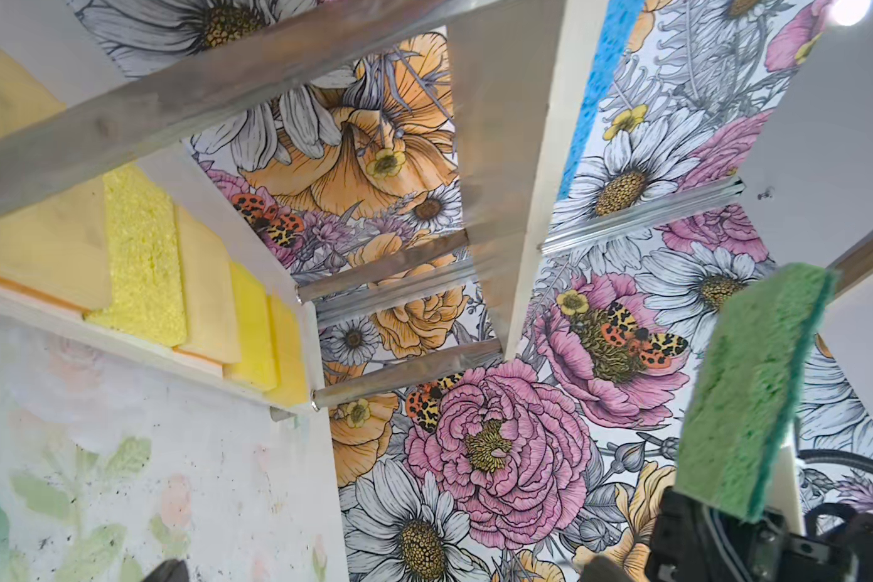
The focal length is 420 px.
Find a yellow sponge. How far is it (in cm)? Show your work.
Pixel: (254, 371)
Endpoints: (250, 274), (250, 386)
Apparent span = 386 − 274 = 112 px
True span ≈ 11.4 cm
Distance = focal length × true span / apparent span = 420 × 11.4 / 112 = 42.8 cm
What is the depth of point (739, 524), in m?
0.27
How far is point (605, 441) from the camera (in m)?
0.81
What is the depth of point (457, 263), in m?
0.98
